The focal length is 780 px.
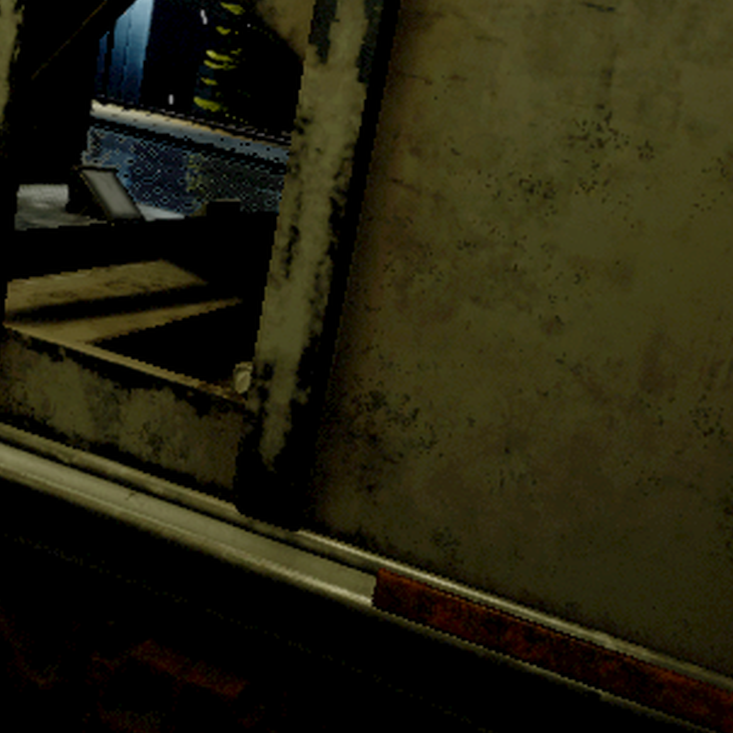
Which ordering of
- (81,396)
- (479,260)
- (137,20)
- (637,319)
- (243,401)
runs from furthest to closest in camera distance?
1. (137,20)
2. (81,396)
3. (243,401)
4. (479,260)
5. (637,319)

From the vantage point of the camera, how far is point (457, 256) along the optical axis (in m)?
1.52

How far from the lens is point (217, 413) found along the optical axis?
6.00ft

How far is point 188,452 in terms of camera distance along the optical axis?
1882mm

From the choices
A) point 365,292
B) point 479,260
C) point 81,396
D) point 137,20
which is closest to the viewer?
point 479,260

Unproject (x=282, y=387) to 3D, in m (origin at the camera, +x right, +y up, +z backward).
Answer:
(-0.16, -0.03, -1.65)

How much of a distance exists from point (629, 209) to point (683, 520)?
0.61m

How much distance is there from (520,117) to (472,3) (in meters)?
0.24

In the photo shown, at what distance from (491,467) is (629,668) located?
1.57 feet

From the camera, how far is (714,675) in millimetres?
1503

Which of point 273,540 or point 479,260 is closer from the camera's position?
point 479,260

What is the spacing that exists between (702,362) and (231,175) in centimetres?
2141

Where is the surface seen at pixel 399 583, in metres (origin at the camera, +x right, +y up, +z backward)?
(0.08, -0.45, -1.71)

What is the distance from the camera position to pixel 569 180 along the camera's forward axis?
140cm

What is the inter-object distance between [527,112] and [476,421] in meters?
0.62

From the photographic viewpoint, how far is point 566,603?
1.60m

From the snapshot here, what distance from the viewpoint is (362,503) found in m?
1.73

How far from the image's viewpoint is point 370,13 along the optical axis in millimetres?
1398

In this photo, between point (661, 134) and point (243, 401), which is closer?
point (661, 134)

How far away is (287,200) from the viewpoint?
1.55m

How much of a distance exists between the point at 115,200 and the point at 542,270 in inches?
143

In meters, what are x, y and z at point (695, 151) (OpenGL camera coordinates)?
(0.59, 0.39, -1.29)

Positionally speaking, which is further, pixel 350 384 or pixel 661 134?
pixel 350 384
